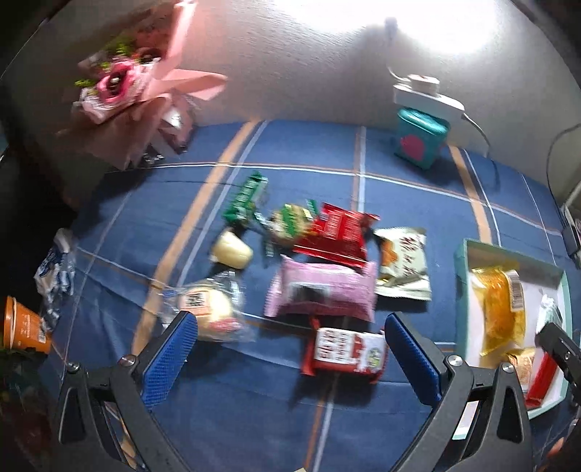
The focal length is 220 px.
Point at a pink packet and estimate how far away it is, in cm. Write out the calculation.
Position in the image: (303, 289)
Endpoints: (270, 286), (374, 291)
Apparent size = sqrt((374 - 270)**2 + (291 - 286)**2) = 104 px
True size ~ 10.5 cm
Distance from the camera = focal length * true size / apparent size = 220 * 10.5 / 104 = 22.2 cm
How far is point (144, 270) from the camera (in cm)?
27.1
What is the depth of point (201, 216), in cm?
30.5
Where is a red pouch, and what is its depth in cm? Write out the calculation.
Position in the image: (336, 236)
Endpoints: (329, 260), (343, 209)
Apparent size = sqrt((343 - 329)**2 + (260 - 209)**2) = 53 px
True size ~ 5.6 cm
Distance from the camera = focal length * true size / apparent size = 220 * 5.6 / 53 = 23.2 cm
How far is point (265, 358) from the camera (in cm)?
20.5
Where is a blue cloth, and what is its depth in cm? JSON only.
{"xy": [240, 409], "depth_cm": 18.0}
